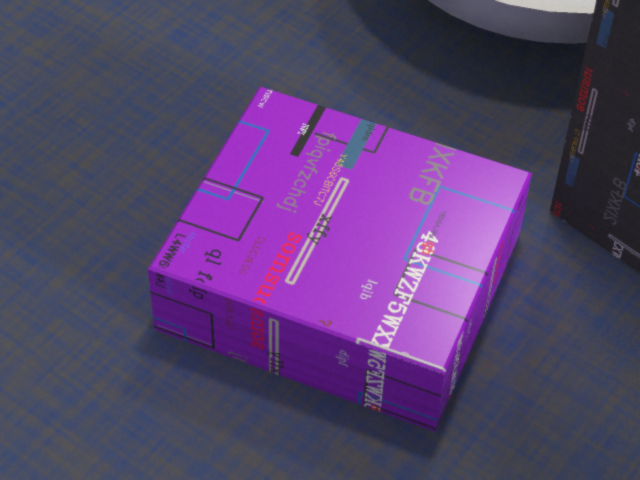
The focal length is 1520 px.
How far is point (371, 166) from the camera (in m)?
0.432
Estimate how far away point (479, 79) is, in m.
0.496
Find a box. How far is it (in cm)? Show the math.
Location: (340, 255)
Opposite edges: (192, 196), (489, 304)
Size in pixels = √((489 − 192)² + (304 − 196)²) = 316 px
True size ≈ 8.9 cm
Depth = focal length × true size ÷ size in pixels = 1520 × 8.9 ÷ 316 = 42.8 cm
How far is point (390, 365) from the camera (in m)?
0.397
